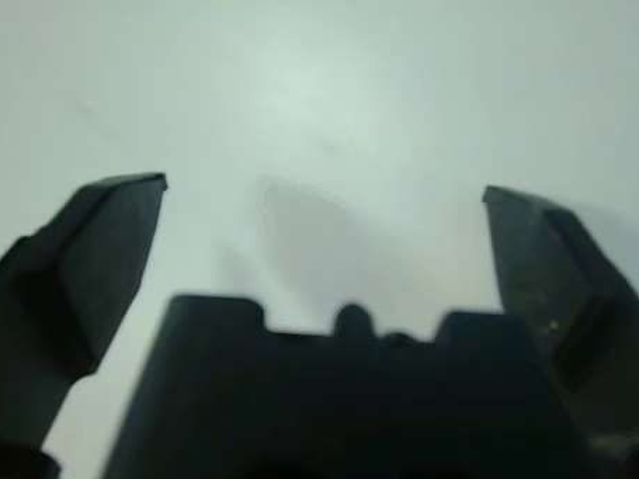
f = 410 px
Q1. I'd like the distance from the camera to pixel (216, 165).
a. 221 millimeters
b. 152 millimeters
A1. b. 152 millimeters

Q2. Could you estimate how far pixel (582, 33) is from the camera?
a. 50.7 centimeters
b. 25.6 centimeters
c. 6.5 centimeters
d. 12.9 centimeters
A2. d. 12.9 centimeters

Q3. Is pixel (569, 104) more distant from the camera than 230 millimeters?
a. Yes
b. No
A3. b. No

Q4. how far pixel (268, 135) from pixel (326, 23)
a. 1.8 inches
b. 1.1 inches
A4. a. 1.8 inches

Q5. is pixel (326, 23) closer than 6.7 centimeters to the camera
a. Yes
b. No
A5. b. No

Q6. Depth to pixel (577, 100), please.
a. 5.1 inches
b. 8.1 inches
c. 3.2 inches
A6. a. 5.1 inches

